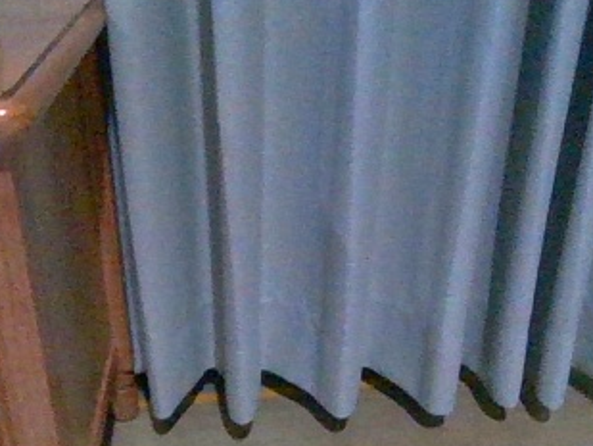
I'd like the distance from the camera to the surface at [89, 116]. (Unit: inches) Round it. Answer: 29 in
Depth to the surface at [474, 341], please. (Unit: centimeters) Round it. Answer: 97 cm
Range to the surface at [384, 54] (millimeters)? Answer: 741 mm
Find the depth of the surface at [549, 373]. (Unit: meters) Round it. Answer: 0.95 m
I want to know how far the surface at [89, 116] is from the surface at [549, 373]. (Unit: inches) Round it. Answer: 25 in
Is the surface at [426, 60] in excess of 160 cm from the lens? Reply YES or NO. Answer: NO
